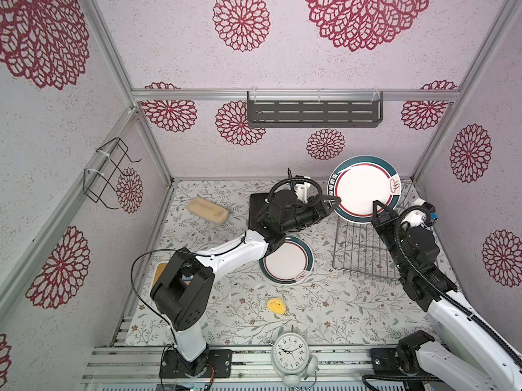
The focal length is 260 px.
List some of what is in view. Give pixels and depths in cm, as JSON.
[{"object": "yellow small piece", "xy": [276, 305], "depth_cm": 84.1}, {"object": "tan sponge block", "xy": [201, 208], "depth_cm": 107.6}, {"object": "white alarm clock", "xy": [290, 357], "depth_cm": 73.5}]
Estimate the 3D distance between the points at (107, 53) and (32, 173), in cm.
45.8
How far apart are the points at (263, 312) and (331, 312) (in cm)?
22.1
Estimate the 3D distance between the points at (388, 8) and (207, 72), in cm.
59.3
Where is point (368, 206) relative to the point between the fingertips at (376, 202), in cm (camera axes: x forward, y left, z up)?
-0.6, 2.3, -1.1
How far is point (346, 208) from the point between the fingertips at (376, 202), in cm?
8.3
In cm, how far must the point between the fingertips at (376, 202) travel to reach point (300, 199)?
21.5
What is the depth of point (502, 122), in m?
0.80
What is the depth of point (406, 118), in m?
1.05
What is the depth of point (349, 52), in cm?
85.5
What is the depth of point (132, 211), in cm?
99.1
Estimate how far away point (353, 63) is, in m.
0.88
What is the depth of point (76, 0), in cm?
70.7
